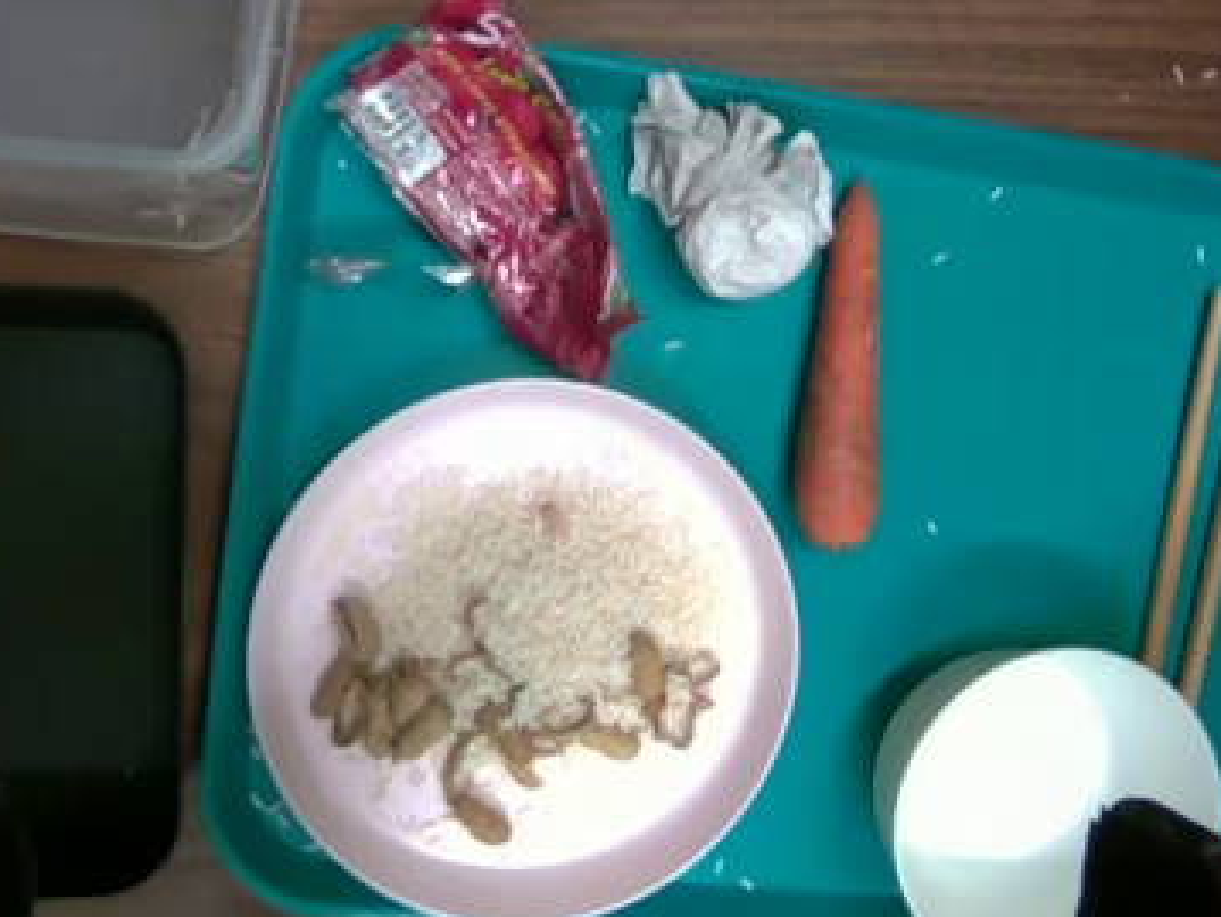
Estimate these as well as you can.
### I'd like the real length of the red wrapper, please. (Unit: centimetres) Answer in JSON.
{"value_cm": 11.9}

### Estimate the distance from the camera to the red wrapper. (Unit: centimetres) Answer in JSON.
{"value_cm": 36.7}

### Can the hand, opened 9 centimetres, get around the plate located at column 619, row 823? Answer in JSON.
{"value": false}

